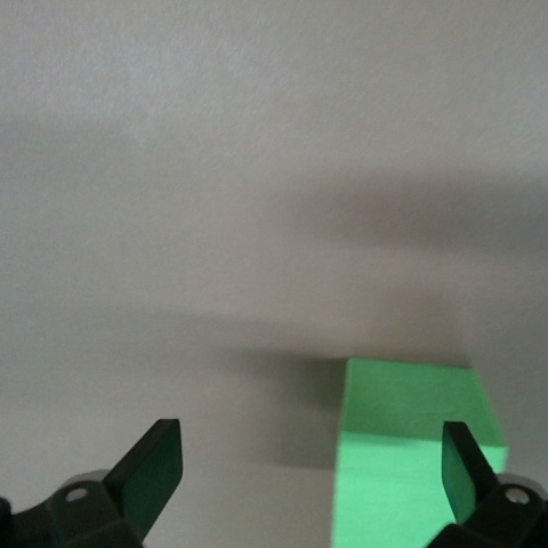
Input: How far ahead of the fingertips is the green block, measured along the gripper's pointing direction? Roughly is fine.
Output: 6 millimeters
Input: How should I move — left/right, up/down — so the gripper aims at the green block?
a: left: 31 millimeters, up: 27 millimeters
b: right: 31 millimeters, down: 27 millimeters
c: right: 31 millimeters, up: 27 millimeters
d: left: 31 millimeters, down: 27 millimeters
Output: b
